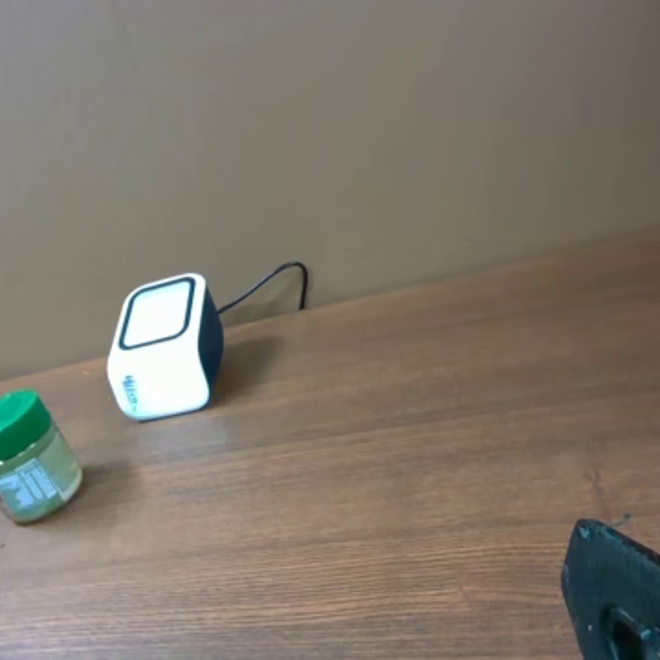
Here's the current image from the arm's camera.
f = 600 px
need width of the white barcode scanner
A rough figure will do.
107mm
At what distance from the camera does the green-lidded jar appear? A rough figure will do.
427mm
